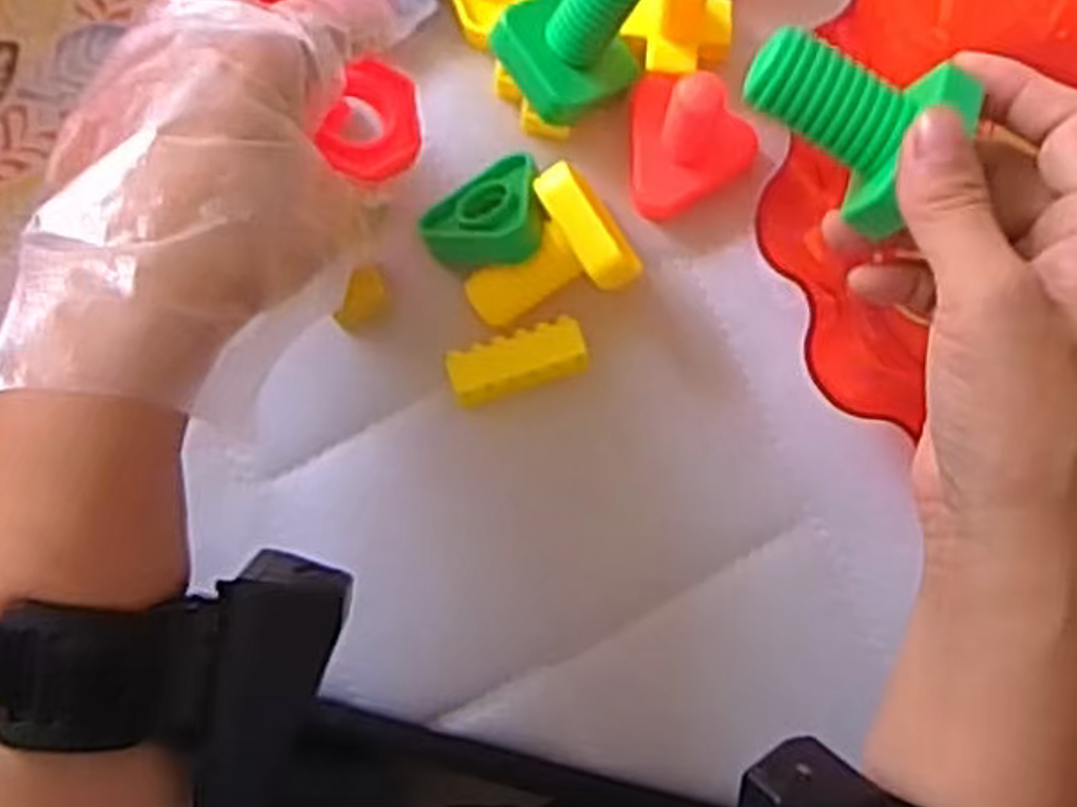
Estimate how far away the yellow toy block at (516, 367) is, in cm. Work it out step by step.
Endpoints: (449, 384), (587, 339)
Real span ~ 5.2 cm
Apparent span = sqrt((587 - 449)**2 + (384 - 339)**2) = 145 px
Focal length ~ 1190 px
Distance = focal length * real span / apparent span = 1190 * 5.2 / 145 = 42.7 cm
